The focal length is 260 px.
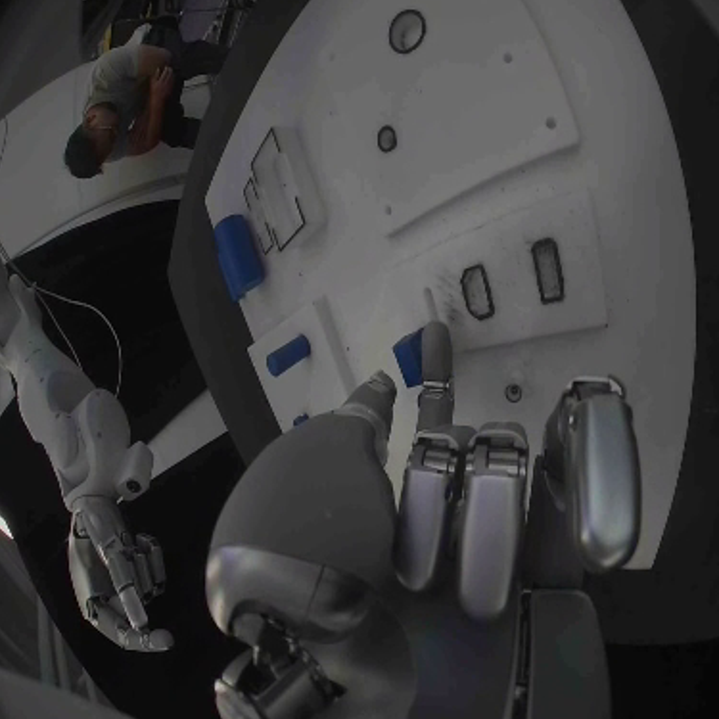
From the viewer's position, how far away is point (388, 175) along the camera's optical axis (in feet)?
0.420

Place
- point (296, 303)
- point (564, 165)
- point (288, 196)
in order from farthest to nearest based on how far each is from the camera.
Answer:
point (296, 303) → point (288, 196) → point (564, 165)

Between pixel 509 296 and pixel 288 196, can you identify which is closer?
pixel 509 296

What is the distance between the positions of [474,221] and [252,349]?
0.249 metres

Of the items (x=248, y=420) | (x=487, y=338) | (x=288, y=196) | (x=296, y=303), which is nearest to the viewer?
(x=487, y=338)

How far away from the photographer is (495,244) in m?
0.106

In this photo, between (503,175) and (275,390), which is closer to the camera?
(503,175)

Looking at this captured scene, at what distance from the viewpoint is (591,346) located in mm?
93

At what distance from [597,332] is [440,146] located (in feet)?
0.339

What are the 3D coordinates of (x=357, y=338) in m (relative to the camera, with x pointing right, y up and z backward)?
(-0.002, 0.013, -0.192)

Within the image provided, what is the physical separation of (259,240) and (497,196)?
200mm

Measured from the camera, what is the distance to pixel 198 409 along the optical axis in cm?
109.4

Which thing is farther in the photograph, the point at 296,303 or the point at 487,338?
the point at 296,303

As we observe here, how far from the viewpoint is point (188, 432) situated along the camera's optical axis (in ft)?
3.429

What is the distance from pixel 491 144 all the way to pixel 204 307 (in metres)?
0.436

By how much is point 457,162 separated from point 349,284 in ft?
0.320

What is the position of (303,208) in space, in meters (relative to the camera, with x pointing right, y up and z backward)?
(-0.037, 0.080, -0.160)

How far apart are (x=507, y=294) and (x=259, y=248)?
0.211m

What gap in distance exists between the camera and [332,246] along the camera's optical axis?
179 mm

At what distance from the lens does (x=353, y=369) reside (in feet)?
0.675

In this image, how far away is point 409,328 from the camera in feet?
0.502

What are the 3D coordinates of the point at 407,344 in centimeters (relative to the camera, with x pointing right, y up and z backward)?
(2.4, 0.7, -13.1)

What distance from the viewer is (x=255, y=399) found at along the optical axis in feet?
1.210
